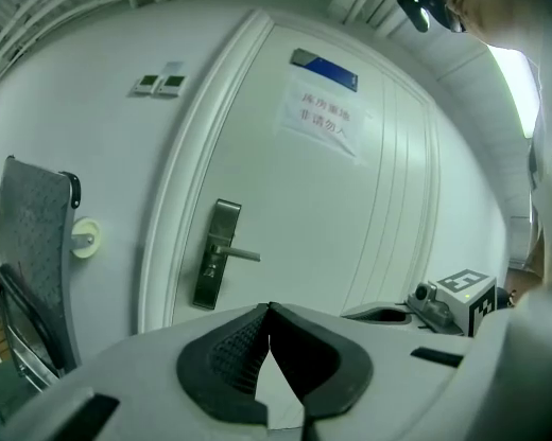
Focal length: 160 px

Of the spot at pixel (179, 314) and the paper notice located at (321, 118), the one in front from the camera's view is the spot at pixel (179, 314).
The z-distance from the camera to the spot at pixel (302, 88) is 487 mm.
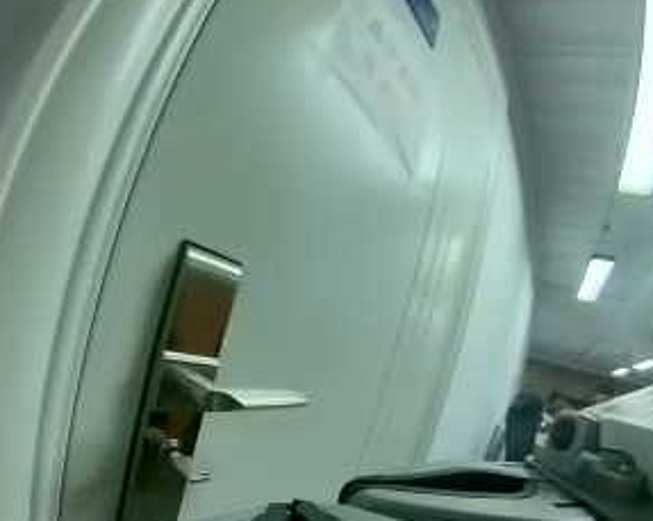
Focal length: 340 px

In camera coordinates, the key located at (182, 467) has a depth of 273 mm.
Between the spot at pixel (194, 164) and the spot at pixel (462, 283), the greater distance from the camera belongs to the spot at pixel (462, 283).
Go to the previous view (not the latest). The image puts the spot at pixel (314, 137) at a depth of 497 mm.
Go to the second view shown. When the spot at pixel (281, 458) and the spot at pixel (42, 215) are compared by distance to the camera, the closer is the spot at pixel (42, 215).
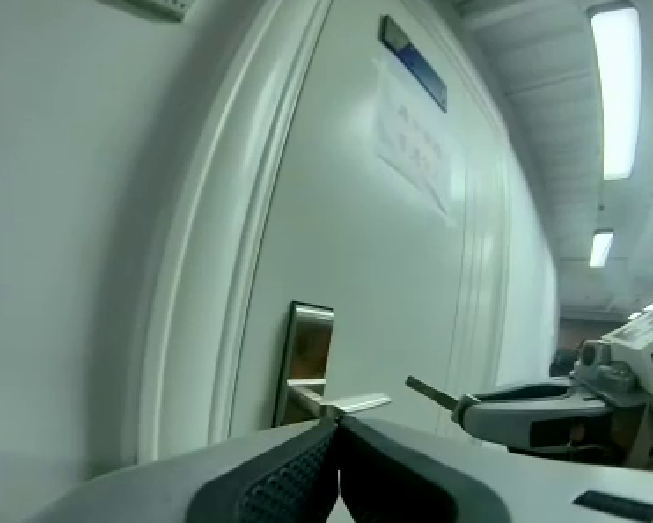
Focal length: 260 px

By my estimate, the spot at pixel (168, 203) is 244 mm from the camera.
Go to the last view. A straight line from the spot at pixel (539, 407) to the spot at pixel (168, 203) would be 359 mm long.
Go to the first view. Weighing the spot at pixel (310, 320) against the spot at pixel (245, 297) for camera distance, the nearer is the spot at pixel (310, 320).
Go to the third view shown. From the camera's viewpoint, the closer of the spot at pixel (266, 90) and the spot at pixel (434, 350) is the spot at pixel (266, 90).
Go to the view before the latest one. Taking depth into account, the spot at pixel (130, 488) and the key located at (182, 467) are 55 mm apart.
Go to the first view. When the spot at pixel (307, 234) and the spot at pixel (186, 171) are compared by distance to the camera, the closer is the spot at pixel (186, 171).
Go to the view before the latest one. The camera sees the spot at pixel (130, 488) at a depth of 244 mm.
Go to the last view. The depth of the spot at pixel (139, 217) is 227 mm.
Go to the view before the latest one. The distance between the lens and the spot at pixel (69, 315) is 212 mm.
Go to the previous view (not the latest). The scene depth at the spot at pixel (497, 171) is 1137 mm.
